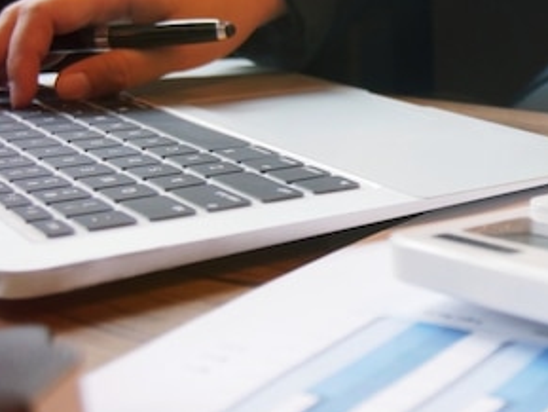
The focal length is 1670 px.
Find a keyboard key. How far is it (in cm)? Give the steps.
Pixel: (211, 198)
Endpoints: (171, 190), (249, 204)
Size in the image = sqrt((249 - 171)^2 + (204 - 190)^2) = 79 px
True size: about 2.5 cm
Depth = focal length * true size / size in the image = 1670 * 2.5 / 79 = 52.8 cm
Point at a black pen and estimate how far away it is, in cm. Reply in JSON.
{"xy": [122, 35], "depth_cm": 74.7}
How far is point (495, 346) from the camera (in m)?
0.452
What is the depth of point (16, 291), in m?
0.479
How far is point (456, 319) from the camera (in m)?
0.467
